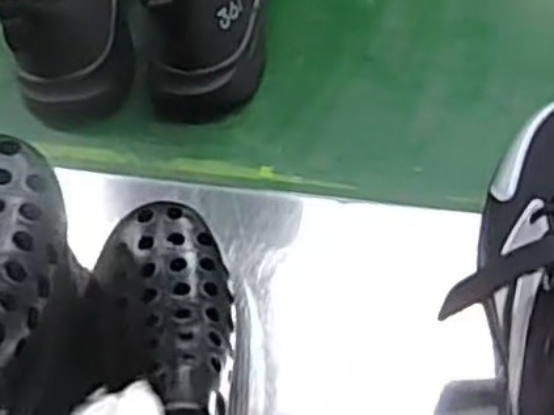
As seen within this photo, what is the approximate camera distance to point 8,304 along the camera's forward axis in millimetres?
379

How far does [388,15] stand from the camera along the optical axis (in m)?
0.64

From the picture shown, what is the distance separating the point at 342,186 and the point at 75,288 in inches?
7.19

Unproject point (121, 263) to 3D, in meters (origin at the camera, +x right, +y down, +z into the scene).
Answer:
(-0.082, 0.029, 0.476)

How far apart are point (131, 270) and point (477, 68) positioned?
0.29m

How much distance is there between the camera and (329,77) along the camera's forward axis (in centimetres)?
62.0

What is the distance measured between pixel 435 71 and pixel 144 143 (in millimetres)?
218

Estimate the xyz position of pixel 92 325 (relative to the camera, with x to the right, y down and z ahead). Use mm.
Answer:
(-93, 59, 460)

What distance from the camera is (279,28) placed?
2.125 feet

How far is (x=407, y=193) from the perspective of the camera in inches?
21.99

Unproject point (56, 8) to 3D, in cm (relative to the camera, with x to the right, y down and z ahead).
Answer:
(-14.4, -13.4, 57.1)

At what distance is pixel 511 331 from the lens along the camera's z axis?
434mm

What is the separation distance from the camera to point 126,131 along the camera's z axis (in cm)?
63.0

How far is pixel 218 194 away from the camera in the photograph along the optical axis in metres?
0.56

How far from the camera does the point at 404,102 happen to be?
0.60 meters
